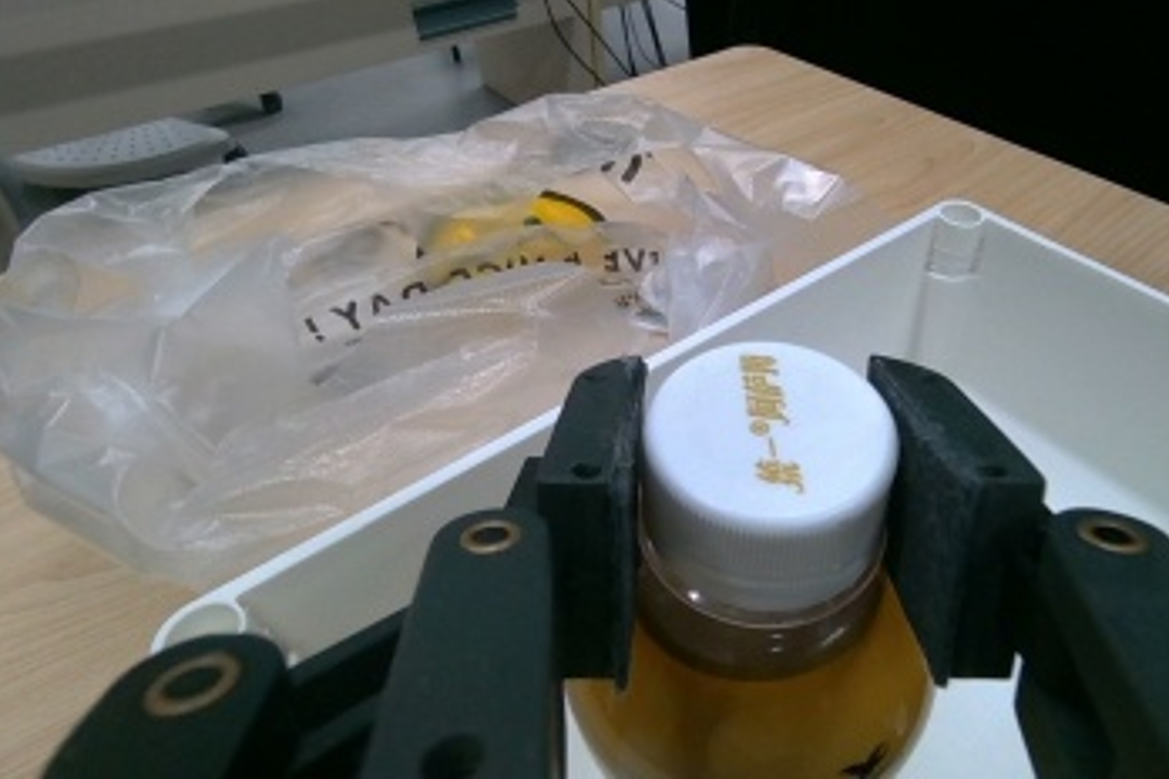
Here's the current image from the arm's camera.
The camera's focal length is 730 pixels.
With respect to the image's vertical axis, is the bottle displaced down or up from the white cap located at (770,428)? down
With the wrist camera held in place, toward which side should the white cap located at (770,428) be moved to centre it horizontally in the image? left
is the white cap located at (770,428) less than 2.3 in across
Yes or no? Yes.
